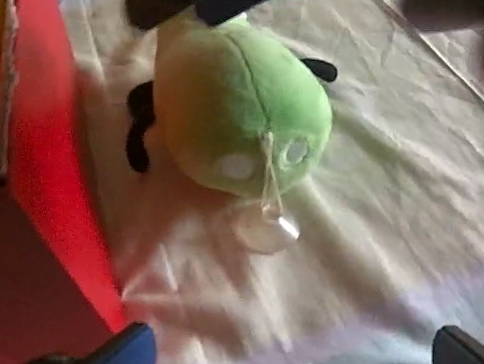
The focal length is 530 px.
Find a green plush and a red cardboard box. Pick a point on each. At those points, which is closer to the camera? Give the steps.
Green plush: at (230, 96), depth ≈ 21.1 cm
Red cardboard box: at (2, 278), depth ≈ 14.7 cm
Depths: 14.7 < 21.1
Closer to the camera: red cardboard box
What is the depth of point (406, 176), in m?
0.272
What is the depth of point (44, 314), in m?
0.170
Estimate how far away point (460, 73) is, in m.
0.320
